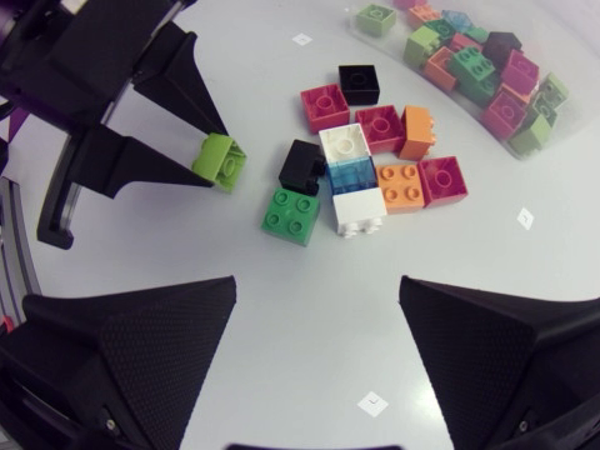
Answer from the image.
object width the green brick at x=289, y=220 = 33 millimeters
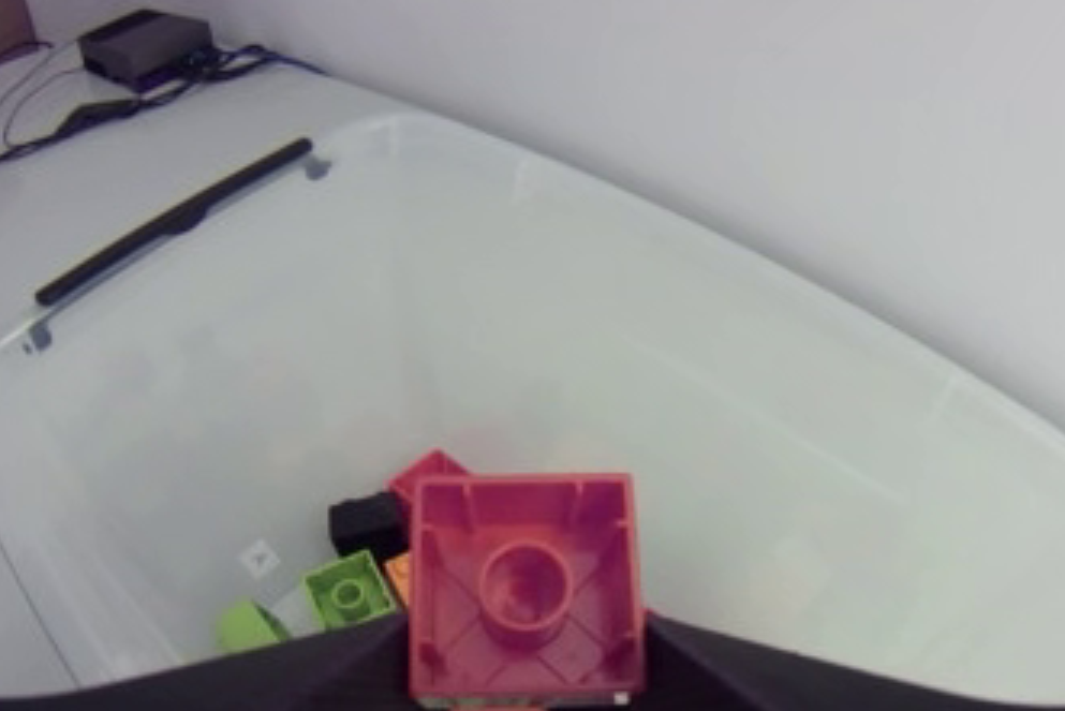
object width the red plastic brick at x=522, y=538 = 30 millimeters
